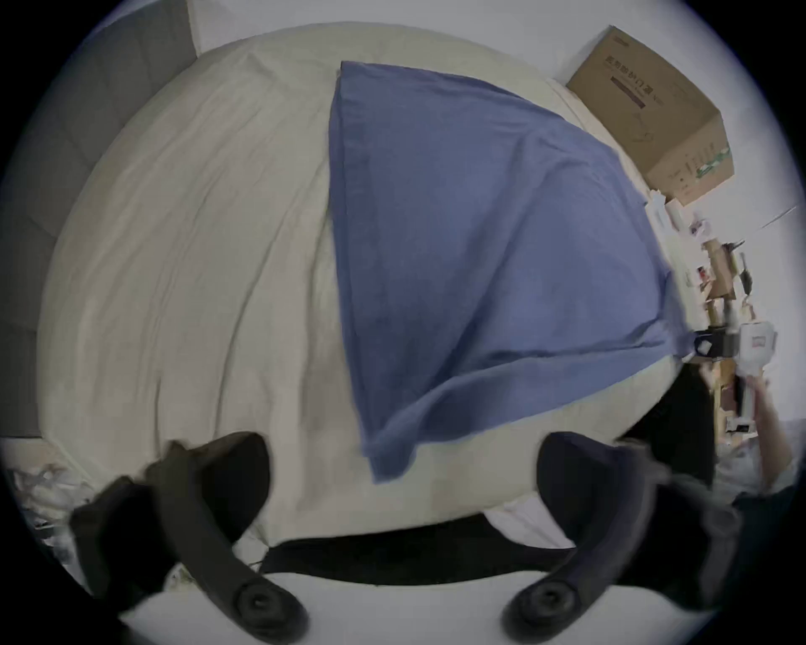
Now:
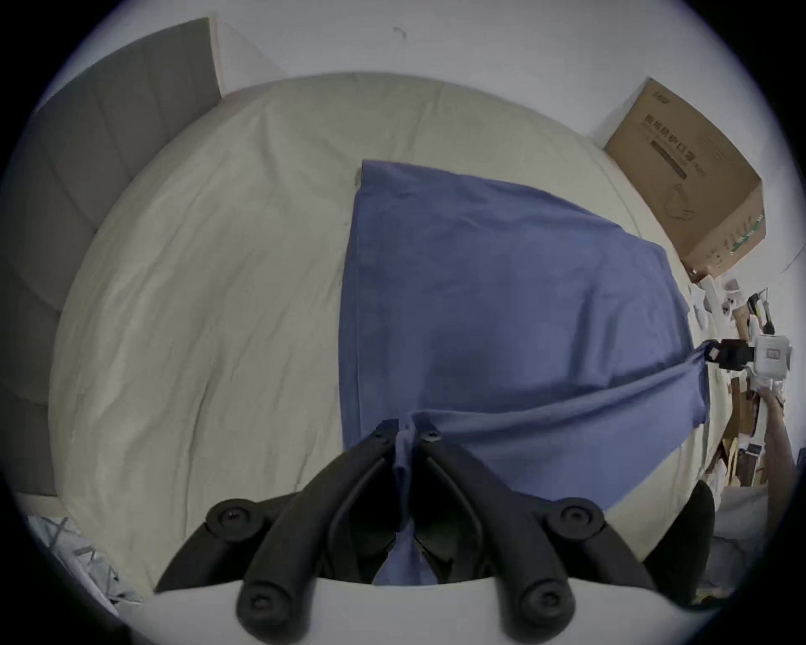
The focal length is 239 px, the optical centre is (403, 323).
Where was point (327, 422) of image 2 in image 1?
[321, 166]
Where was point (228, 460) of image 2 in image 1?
[230, 209]
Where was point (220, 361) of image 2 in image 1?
[236, 156]
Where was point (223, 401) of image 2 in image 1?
[235, 175]
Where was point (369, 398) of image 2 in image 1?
[353, 155]
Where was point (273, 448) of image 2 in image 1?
[274, 188]
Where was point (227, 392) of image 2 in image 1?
[239, 169]
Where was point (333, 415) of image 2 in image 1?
[326, 162]
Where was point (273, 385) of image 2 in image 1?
[279, 155]
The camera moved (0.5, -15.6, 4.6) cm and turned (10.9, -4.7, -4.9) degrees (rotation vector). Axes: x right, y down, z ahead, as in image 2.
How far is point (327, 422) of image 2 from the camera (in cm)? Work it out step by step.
In image 1: (321, 166)
Lens distortion: too large to triangulate
Estimated depth ≈ 13.3 cm
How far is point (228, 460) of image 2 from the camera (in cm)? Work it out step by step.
In image 1: (230, 209)
Lens distortion: too large to triangulate
Estimated depth ≈ 11.2 cm
